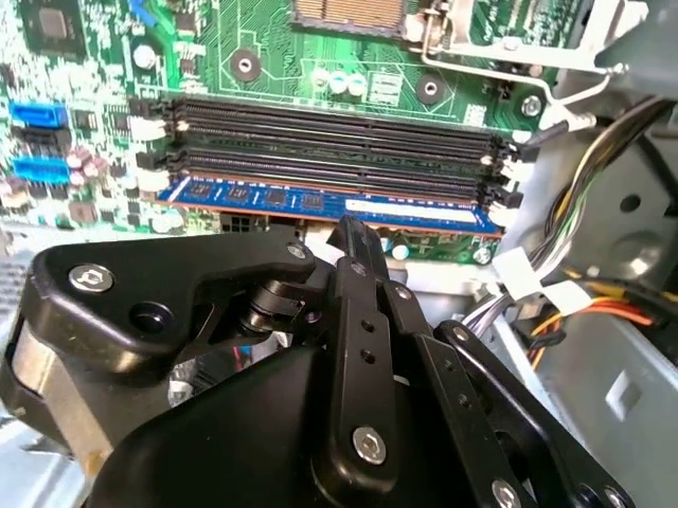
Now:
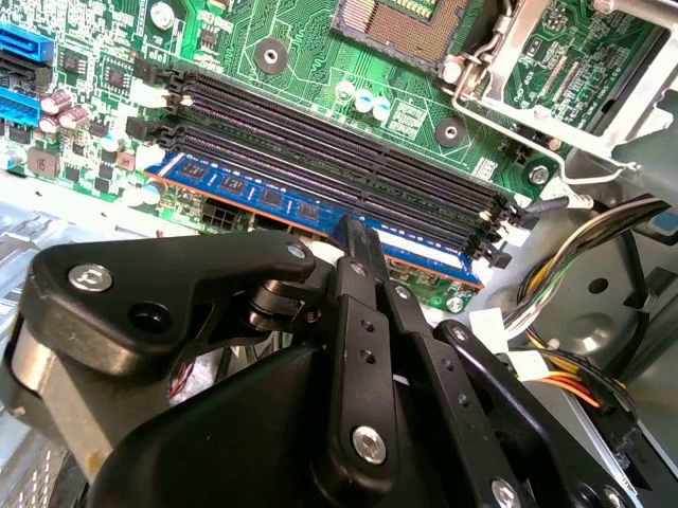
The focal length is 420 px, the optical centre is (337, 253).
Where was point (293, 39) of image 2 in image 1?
[261, 44]
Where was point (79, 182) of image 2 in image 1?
[115, 222]
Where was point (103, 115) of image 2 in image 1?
[119, 158]
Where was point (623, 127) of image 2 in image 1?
[599, 32]
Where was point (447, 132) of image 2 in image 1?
[427, 90]
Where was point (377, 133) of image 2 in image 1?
[361, 109]
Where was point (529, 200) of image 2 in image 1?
[528, 134]
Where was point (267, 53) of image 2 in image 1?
[241, 63]
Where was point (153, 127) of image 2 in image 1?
[158, 156]
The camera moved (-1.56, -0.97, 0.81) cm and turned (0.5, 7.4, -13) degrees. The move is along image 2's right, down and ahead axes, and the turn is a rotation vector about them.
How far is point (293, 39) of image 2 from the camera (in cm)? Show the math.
Match in image 1: (261, 44)
Lens distortion: small
Corrected for the turn = (261, 44) rotated by (-0.5, -7.4, 13) degrees = (255, 25)
Shift in x = 255 − 293 = -38 px
Pixels from centre = 255 − 337 = -82 px
Depth = (focal length × move right − pixels from centre × move ahead) ÷ shift = (420 × (-1.56) − (-82) × 0.81) ÷ (-38) = (-655.2 − (-66.42)) ÷ (-38) = -588.78 ÷ (-38) = 15.5 cm
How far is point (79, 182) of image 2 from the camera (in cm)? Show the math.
Match in image 1: (115, 222)
Lens distortion: small
Corrected for the turn = (115, 222) rotated by (-0.5, -7.4, 13) degrees = (55, 164)
Shift in x = 55 − 79 = -24 px
Pixels from centre = 55 − 337 = -282 px
Depth = (focal length × move right − pixels from centre × move ahead) ÷ shift = (420 × (-1.56) − (-282) × 0.81) ÷ (-24) = (-655.2 − (-228.42)) ÷ (-24) = -426.78 ÷ (-24) = 17.8 cm
